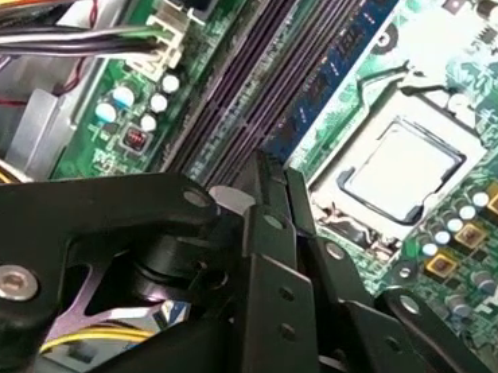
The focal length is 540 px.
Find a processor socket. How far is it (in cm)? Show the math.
Position in the image: (408, 155)
Edge pixels: (354, 219), (444, 111)
Apparent span = sqrt((444 - 354)**2 + (219 - 111)**2) = 141 px
Actual span ~ 5.5 cm
Distance from the camera = focal length * actual span / apparent span = 540 * 5.5 / 141 = 21.1 cm
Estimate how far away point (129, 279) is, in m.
0.11
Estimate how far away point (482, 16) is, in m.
0.18
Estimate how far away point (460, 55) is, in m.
0.19
